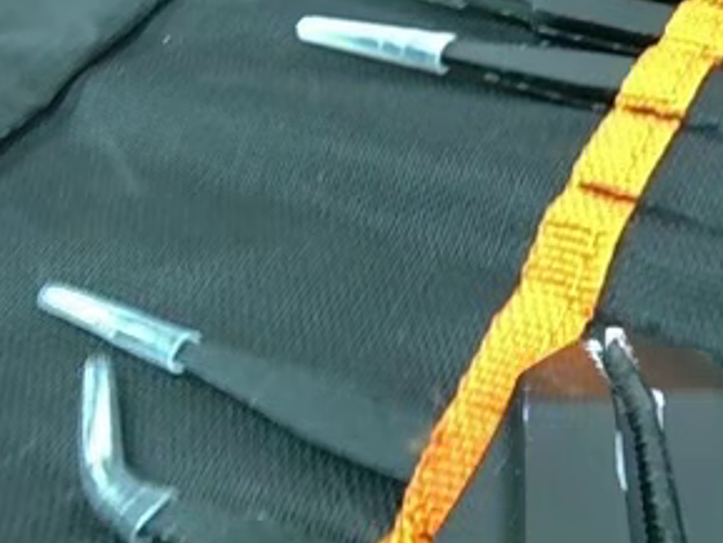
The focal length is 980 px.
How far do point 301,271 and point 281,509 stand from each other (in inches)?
1.32

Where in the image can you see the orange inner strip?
(591, 248)

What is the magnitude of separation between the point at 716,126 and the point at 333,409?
0.063 m

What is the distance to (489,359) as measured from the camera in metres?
0.111

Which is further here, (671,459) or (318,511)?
(318,511)

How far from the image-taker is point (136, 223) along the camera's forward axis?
5.53 inches

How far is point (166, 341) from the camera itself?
124 mm

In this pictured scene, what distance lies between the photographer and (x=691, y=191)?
4.73 inches

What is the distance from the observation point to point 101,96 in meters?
0.160

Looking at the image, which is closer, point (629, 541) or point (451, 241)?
point (629, 541)

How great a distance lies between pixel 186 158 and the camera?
0.146 m

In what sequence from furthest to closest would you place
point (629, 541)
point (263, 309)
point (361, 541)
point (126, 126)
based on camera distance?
point (126, 126), point (263, 309), point (361, 541), point (629, 541)

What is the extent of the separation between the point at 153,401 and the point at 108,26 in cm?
7.4

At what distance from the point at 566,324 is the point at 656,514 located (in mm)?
47

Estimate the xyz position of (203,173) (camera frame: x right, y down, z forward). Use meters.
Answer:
(-0.021, -0.013, 0.143)

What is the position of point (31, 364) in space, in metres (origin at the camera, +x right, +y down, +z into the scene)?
(-0.039, 0.011, 0.128)

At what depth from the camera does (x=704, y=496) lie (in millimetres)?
66

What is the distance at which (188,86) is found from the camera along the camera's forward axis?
157mm
